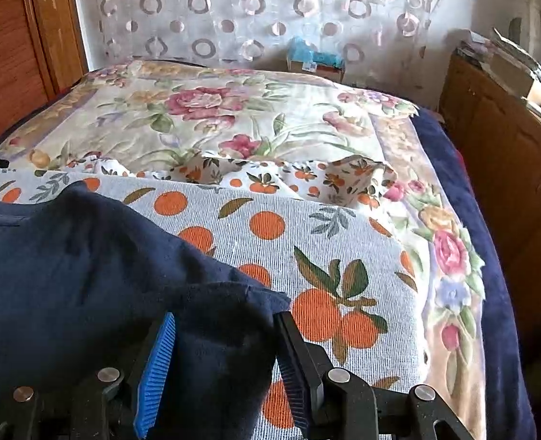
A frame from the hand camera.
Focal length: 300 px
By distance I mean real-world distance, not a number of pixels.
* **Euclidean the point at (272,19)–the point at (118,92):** 1050 mm
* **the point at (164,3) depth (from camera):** 1352 mm
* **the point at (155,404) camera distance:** 71 mm
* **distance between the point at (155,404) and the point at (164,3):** 1958 mm
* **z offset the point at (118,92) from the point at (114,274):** 772 mm
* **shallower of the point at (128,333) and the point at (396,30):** the point at (128,333)
